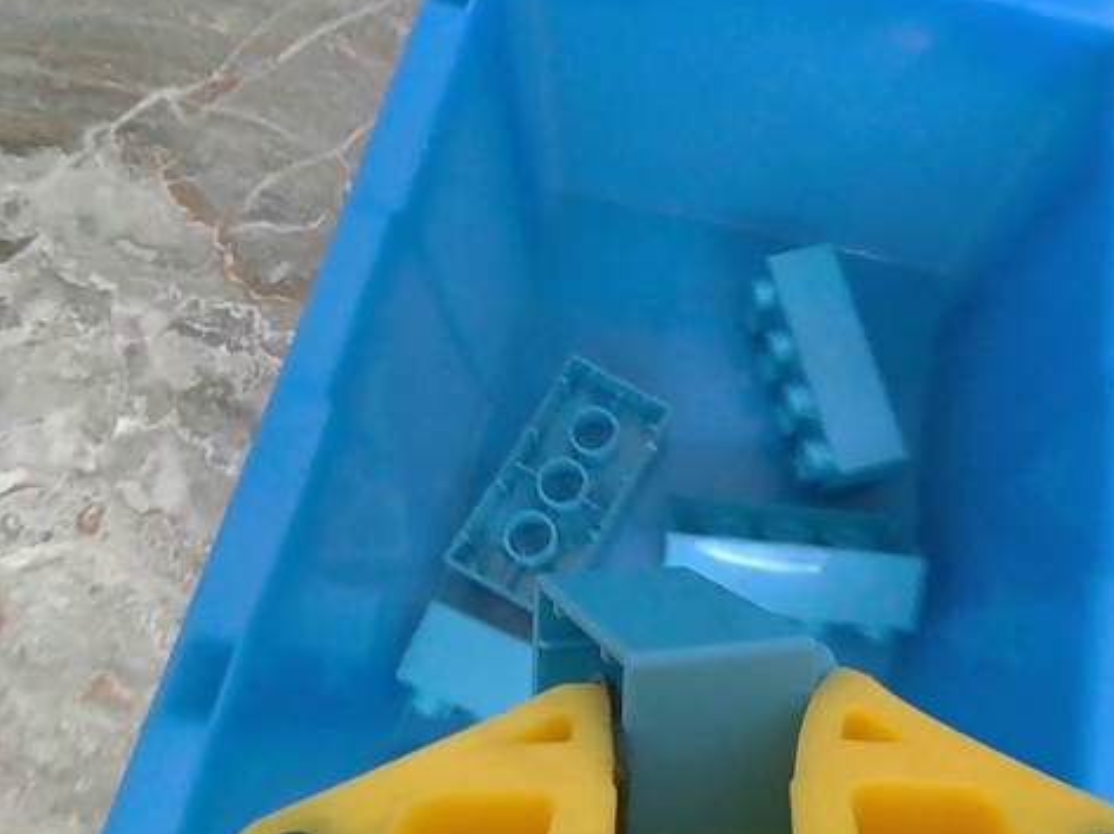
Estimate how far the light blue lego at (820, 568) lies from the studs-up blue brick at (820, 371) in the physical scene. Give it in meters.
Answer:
Approx. 0.05 meters.
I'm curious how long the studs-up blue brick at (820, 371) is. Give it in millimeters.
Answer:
Approx. 66 millimeters.
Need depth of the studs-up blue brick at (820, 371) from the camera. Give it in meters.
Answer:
Approx. 0.24 meters.
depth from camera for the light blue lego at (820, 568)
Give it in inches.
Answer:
Approx. 9 inches.
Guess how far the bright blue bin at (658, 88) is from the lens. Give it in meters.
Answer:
Approx. 0.23 meters.
